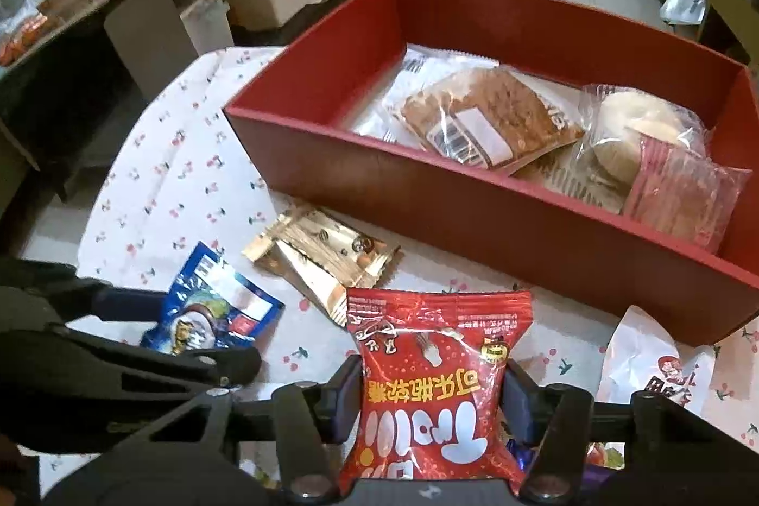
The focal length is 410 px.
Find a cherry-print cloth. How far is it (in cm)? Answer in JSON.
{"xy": [182, 183], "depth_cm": 26.1}
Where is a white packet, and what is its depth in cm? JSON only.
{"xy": [641, 359], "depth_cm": 15.9}
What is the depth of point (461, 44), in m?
0.291
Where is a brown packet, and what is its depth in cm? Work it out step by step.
Position in the image: (315, 251)
Endpoints: (294, 288), (342, 223)
Apparent size = √((342 - 294)² + (288 - 223)²) = 81 px
True size ≈ 4.3 cm
Distance = focal length · true size / apparent size = 410 · 4.3 / 81 = 21.8 cm
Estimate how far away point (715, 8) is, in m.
0.420
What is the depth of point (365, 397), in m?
0.130
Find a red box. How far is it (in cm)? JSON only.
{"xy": [535, 234], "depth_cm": 16.5}
